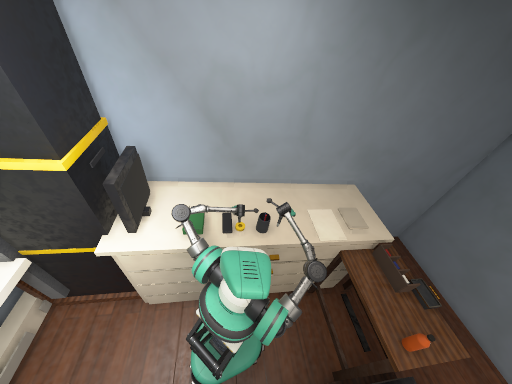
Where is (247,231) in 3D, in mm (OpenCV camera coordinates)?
(-60, 280, 1398)

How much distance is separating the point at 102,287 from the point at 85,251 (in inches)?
24.12

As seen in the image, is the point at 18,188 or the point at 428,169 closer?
the point at 18,188

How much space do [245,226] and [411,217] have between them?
2417mm

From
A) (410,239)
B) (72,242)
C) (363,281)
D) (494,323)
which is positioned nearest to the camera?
(72,242)

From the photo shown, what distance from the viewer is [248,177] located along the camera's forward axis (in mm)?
1739

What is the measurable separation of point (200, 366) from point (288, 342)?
0.802m

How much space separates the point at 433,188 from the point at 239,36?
2.510m

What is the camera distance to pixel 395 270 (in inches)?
54.21

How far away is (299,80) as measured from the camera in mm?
1240

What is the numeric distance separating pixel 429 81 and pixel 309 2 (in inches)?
39.81

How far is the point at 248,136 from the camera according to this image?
1462 mm

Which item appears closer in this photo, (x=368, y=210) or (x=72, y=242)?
(x=72, y=242)

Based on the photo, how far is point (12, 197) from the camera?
0.948 meters

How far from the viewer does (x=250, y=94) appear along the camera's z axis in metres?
1.259

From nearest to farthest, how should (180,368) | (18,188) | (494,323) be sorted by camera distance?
1. (18,188)
2. (180,368)
3. (494,323)

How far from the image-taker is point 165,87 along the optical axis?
1.168 metres

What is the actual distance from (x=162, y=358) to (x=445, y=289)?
305.7cm

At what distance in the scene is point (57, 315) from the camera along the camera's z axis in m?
1.699

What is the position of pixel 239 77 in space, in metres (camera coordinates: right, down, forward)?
(-0.099, -0.688, 1.183)

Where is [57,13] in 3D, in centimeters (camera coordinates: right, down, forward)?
(-85.1, -76.5, 84.4)

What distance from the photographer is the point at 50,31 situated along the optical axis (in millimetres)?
810
